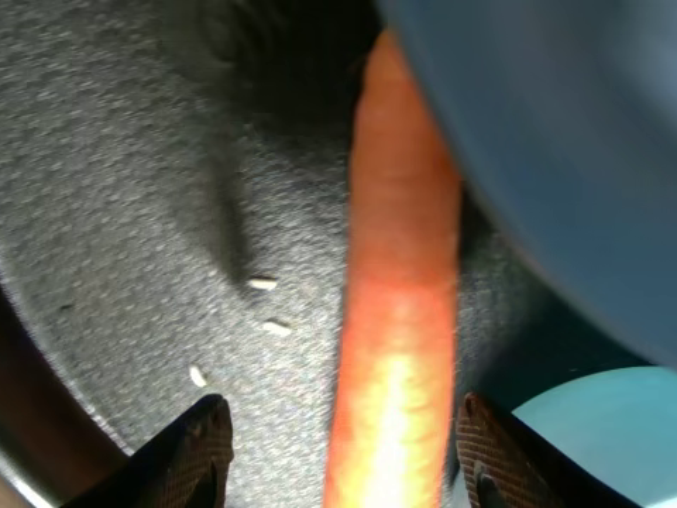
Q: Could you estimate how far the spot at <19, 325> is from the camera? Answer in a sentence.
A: That's 11.5 centimeters.
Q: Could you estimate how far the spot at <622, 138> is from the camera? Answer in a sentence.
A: That's 9.0 centimeters.
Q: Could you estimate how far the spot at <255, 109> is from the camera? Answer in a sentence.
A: That's 9.5 centimeters.
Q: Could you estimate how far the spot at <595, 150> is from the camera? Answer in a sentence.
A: That's 8.6 centimeters.
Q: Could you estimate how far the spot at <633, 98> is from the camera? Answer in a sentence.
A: That's 9.1 centimeters.
